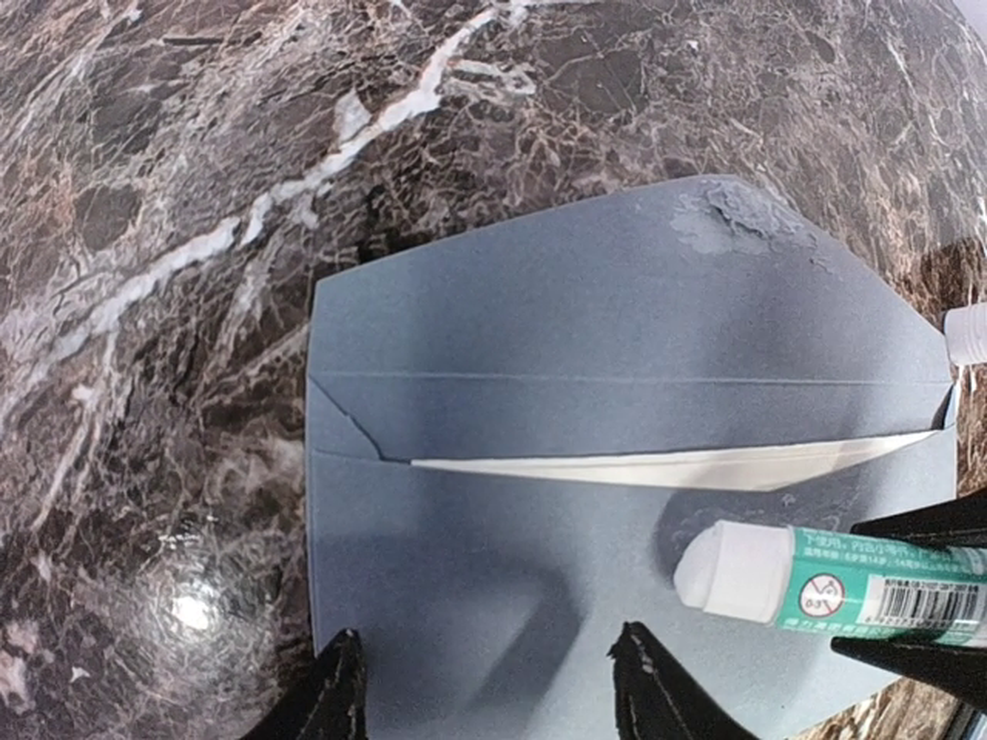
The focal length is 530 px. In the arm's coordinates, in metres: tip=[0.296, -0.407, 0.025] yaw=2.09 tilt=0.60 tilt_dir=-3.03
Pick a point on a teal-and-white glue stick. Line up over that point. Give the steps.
Teal-and-white glue stick: at (830, 585)
Where the gripper would land: (482, 637)
Error right in the picture ≈ 0.063 m
Error up in the picture ≈ 0.009 m
Picture right, in the arm's axes = (cos(yaw), sin(yaw)) = (cos(2.09), sin(2.09)) = (-0.496, 0.868)
Picture up, in the arm's axes = (-sin(yaw), cos(yaw)) = (-0.868, -0.496)
Move = error right × picture right + error up × picture up = 0.063 × (-0.496, 0.868) + 0.009 × (-0.868, -0.496) = (-0.039, 0.050) m
New position = tip + move = (0.296, -0.407) + (-0.039, 0.050) = (0.257, -0.357) m
Length of the move = √((-0.039)² + 0.050²) = 0.063 m
Lined up to begin with (within 0.02 m)? 0.063 ≥ 0.02, so no
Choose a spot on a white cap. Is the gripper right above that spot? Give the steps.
White cap: at (734, 569)
Where the gripper would land: (482, 637)
Error right in the picture ≈ 0.049 m
Error up in the picture ≈ 0.013 m
Picture right, in the arm's axes = (cos(yaw), sin(yaw)) = (cos(2.09), sin(2.09)) = (-0.496, 0.868)
Picture up, in the arm's axes = (-sin(yaw), cos(yaw)) = (-0.868, -0.496)
Move = error right × picture right + error up × picture up = 0.049 × (-0.496, 0.868) + 0.013 × (-0.868, -0.496) = (-0.036, 0.036) m
New position = tip + move = (0.296, -0.407) + (-0.036, 0.036) = (0.260, -0.371) m
Length of the move = √((-0.036)² + 0.036²) = 0.051 m
Lined up (within 0.02 m)? 0.051 ≥ 0.02, so no
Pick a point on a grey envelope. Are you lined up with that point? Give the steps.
Grey envelope: at (670, 316)
Where the gripper would land: (482, 637)
Error right in the picture ≈ 0.046 m
Error up in the picture ≈ 0.069 m
Picture right, in the arm's axes = (cos(yaw), sin(yaw)) = (cos(2.09), sin(2.09)) = (-0.496, 0.868)
Picture up, in the arm's axes = (-sin(yaw), cos(yaw)) = (-0.868, -0.496)
Move = error right × picture right + error up × picture up = 0.046 × (-0.496, 0.868) + 0.069 × (-0.868, -0.496) = (-0.083, 0.006) m
New position = tip + move = (0.296, -0.407) + (-0.083, 0.006) = (0.213, -0.401) m
Length of the move = √((-0.083)² + 0.006²) = 0.083 m
Lined up (within 0.02 m)? 0.083 ≥ 0.02, so no
